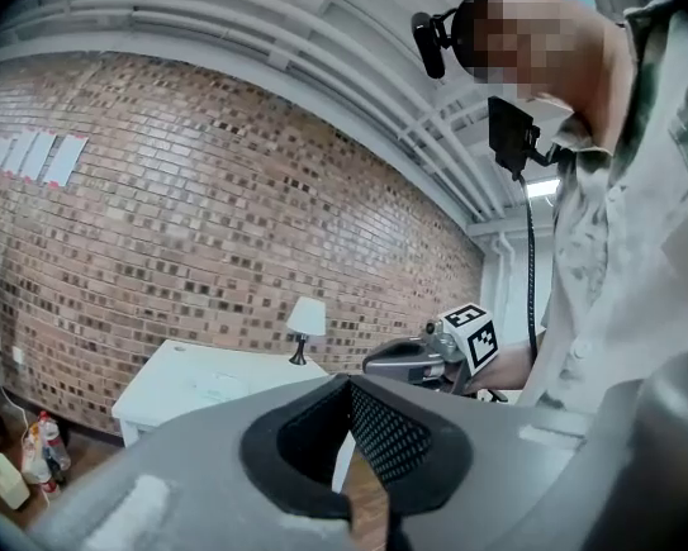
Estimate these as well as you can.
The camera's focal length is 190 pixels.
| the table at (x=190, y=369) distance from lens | 0.55 m |
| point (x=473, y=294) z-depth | 2.46 m |
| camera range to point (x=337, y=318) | 1.22 m |
